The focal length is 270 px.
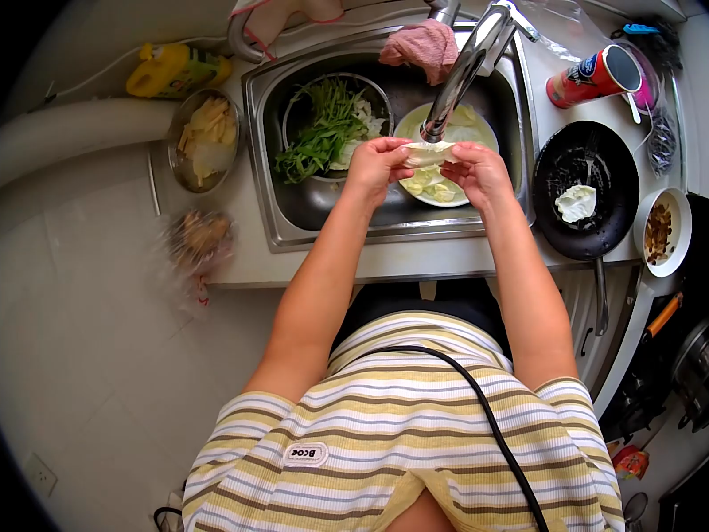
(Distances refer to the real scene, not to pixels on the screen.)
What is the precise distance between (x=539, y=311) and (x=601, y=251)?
29.7 cm

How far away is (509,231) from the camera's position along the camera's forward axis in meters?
0.30

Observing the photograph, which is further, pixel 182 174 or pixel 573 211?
pixel 182 174

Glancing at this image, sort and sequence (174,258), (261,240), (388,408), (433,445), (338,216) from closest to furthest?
(433,445)
(388,408)
(338,216)
(174,258)
(261,240)

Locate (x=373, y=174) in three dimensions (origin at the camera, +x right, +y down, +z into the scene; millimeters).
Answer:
(23, -121, 344)

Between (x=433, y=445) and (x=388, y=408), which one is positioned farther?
(x=388, y=408)

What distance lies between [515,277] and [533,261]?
0.03 meters

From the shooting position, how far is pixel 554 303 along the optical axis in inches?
10.55

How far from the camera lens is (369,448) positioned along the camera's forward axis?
0.18 meters

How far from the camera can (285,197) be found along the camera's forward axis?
61.0 centimetres

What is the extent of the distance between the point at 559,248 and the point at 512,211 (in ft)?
0.77

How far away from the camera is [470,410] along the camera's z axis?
194mm

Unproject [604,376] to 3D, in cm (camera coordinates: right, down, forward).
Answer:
(75.0, 34.0, 50.7)

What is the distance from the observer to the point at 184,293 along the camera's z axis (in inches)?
20.55

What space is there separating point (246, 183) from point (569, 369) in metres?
0.68

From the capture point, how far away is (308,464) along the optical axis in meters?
0.16

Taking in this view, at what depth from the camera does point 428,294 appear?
77.6cm

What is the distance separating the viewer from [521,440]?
0.15 metres

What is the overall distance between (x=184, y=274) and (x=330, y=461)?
0.50 metres

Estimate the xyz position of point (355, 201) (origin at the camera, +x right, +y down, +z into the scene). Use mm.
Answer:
(0, -84, 351)

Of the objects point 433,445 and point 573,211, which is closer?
point 433,445

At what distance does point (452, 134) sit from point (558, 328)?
0.43 m

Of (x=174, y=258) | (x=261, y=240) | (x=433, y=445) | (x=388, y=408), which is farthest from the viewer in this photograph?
(x=261, y=240)
